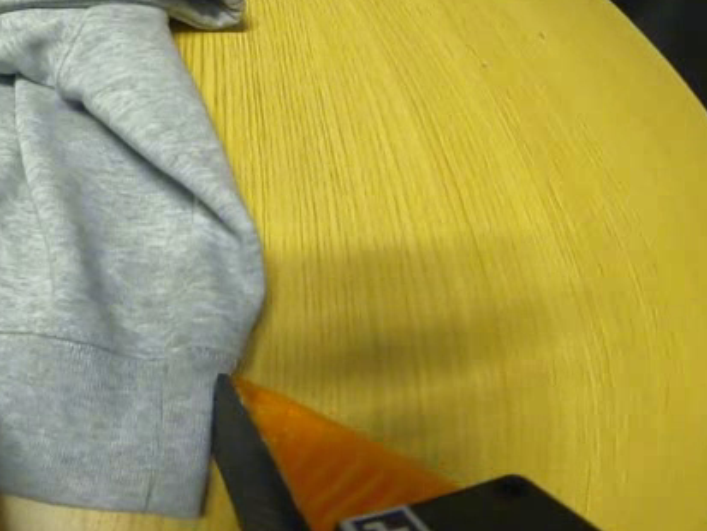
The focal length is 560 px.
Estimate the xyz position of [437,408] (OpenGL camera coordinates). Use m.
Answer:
(0.031, -0.051, -0.175)

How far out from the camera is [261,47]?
0.830 ft

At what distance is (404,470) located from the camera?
114mm

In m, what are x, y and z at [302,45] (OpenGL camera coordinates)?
(-0.020, 0.126, -0.265)

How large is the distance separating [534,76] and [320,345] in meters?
0.252

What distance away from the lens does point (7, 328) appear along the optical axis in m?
0.134

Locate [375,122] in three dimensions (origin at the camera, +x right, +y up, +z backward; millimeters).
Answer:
(13, 70, -244)

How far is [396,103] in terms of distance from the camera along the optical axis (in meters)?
0.257

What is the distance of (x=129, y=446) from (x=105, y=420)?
11mm

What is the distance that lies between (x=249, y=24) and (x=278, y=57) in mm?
35

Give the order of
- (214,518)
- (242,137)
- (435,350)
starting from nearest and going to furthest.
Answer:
(214,518) < (435,350) < (242,137)

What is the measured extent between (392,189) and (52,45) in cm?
15.6

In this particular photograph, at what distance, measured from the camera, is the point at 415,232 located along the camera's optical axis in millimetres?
212

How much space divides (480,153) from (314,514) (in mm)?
203

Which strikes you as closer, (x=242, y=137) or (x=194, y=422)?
(x=194, y=422)

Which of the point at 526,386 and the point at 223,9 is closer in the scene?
the point at 526,386

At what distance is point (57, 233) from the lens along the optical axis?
0.501 ft

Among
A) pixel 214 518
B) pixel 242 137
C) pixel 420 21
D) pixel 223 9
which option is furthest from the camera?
pixel 420 21

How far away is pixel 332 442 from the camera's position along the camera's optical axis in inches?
4.87

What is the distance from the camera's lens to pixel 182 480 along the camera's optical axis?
134 millimetres

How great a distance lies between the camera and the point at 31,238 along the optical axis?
0.501 feet

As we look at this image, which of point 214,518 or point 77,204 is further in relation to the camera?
point 77,204

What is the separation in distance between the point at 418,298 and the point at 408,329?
0.046 ft
